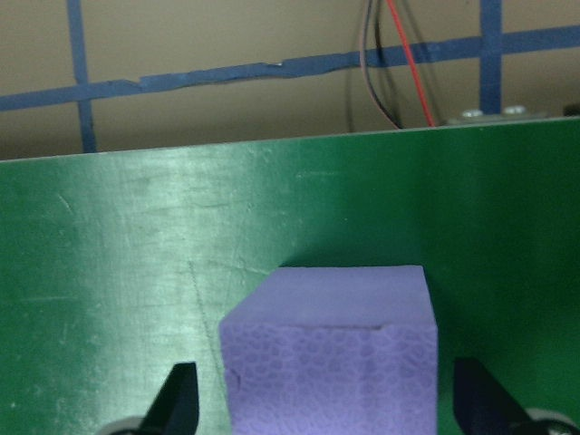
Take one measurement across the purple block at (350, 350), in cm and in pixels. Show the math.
Actual size ≈ 6.4 cm
Opposite edges: (221, 350), (438, 350)
Size in the image = 438 − 221 = 217 px
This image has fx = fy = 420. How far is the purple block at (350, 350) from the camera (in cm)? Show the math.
Depth = focal length × actual size / size in the image = 420 × 6.4 / 217 = 12.4 cm
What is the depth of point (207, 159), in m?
0.181
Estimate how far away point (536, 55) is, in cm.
20.4
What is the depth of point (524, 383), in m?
0.162
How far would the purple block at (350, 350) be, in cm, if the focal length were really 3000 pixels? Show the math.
Depth = focal length × actual size / size in the image = 3000 × 6.4 / 217 = 88.5 cm
